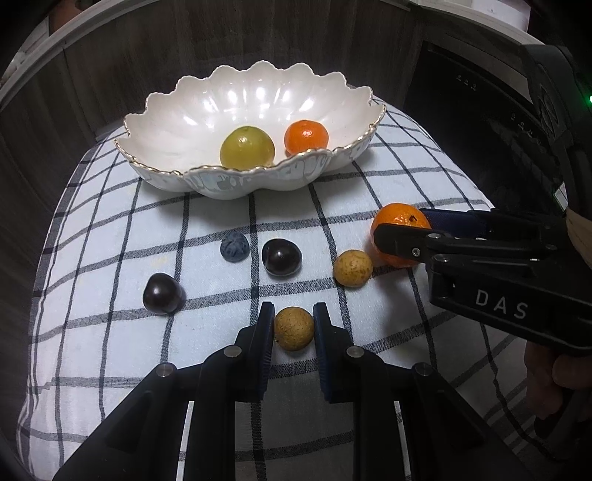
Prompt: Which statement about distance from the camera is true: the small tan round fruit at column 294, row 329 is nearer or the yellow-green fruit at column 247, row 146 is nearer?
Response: the small tan round fruit is nearer

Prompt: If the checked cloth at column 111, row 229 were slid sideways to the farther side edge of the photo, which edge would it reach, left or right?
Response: right

